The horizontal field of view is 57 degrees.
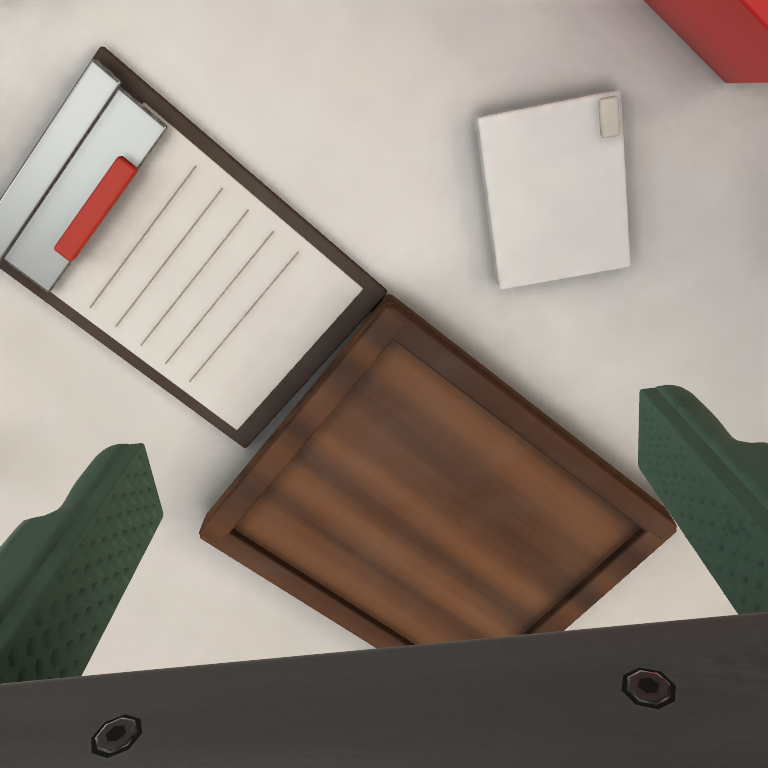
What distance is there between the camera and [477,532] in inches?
18.37

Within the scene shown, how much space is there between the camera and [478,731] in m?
0.064

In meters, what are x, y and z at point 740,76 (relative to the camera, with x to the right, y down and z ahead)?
(0.177, -0.153, 0.354)

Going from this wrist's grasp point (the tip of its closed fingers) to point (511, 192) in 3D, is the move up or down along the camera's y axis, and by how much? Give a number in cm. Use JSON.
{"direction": "up", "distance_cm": 12.0}

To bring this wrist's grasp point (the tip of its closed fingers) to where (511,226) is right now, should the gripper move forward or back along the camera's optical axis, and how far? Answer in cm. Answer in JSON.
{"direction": "forward", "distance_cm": 23.1}

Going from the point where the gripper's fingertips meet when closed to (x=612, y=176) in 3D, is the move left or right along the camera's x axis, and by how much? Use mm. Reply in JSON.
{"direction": "right", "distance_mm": 121}

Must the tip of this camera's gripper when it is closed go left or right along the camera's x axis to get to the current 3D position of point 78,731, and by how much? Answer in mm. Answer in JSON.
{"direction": "left", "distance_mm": 32}

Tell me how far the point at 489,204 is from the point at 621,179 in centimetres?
7.2

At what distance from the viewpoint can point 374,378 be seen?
1.395ft

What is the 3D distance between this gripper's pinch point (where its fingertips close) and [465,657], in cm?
9.2

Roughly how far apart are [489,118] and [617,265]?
109 millimetres

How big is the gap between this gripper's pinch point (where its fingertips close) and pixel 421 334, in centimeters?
24.8

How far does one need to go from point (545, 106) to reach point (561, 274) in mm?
91

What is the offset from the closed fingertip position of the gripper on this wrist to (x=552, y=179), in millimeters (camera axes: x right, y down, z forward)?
(89, -127, 221)

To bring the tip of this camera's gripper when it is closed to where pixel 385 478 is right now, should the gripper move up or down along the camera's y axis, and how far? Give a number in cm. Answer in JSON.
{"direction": "down", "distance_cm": 4.4}

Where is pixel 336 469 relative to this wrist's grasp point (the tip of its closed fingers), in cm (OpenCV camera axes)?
(-3.2, 3.8, 28.6)

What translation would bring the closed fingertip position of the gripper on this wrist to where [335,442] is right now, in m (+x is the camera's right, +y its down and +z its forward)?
(-0.032, 0.020, 0.279)

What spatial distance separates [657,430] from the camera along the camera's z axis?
0.145m

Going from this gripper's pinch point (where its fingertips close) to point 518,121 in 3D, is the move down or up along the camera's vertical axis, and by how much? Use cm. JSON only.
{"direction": "up", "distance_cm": 15.4}

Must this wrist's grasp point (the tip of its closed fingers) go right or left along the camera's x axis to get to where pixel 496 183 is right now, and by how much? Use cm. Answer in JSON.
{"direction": "right", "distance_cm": 5.9}
